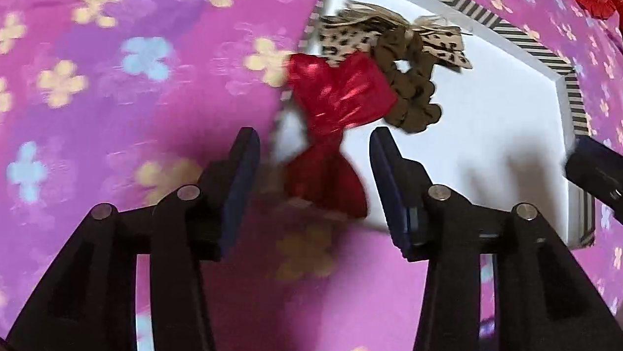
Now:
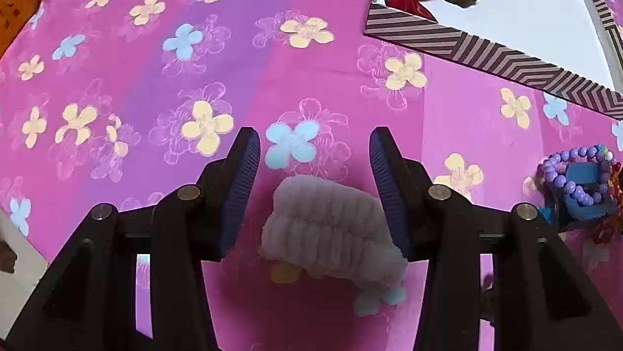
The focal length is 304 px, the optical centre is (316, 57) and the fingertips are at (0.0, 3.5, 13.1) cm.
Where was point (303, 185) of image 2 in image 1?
out of view
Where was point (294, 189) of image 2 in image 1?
out of view
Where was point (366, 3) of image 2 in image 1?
[263, 131]
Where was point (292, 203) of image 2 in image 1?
out of view
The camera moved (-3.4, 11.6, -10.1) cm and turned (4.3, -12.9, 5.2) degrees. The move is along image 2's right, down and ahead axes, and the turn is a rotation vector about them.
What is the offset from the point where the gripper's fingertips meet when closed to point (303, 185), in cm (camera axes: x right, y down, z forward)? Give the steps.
Match in image 1: out of view, so can't triangulate
Depth: about 15.1 cm
Right of the camera: about -0.6 cm
Down from the camera: about 6.8 cm
From the fingertips = (right, down, depth) - fingertips = (-0.6, 6.8, 15.1) - (0.0, 3.5, 13.1) = (-0.6, 3.3, 2.0) cm
Between the fingers? no
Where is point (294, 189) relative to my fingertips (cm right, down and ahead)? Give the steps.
Match in image 1: out of view, so can't triangulate
Depth: about 15.0 cm
Right of the camera: about -1.1 cm
Down from the camera: about 7.0 cm
From the fingertips = (right, down, depth) - fingertips = (-1.1, 7.0, 15.0) - (0.0, 3.5, 13.1) = (-1.1, 3.5, 1.9) cm
Between the fingers? no
